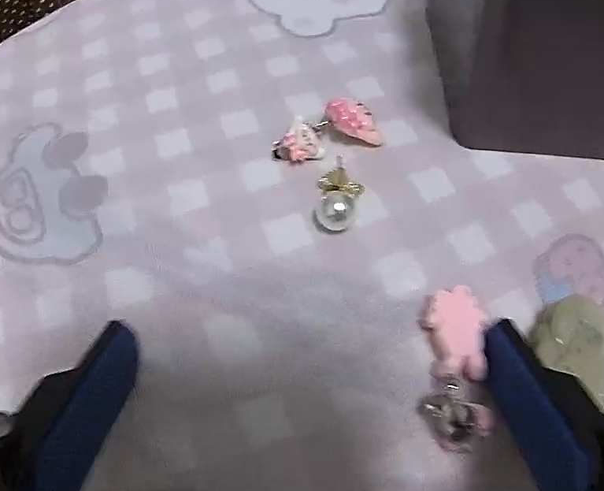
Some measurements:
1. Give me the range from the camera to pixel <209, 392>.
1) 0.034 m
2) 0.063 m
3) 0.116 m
3
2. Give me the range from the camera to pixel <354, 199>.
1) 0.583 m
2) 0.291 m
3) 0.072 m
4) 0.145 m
4
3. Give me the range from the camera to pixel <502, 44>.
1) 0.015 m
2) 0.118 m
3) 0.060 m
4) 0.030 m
2
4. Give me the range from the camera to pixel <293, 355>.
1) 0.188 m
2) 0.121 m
2
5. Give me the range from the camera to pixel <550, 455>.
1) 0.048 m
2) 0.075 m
2
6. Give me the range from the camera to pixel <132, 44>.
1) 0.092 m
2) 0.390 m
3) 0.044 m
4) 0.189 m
4
